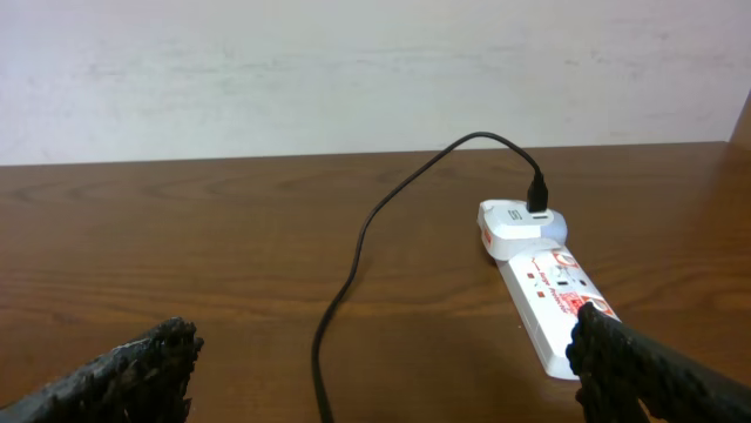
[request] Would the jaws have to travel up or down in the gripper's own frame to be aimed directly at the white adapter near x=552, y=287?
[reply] down
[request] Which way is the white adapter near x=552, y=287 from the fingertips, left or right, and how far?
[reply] right by 14.3 centimeters
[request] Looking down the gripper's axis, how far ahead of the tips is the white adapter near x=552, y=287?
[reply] 18.1 centimeters
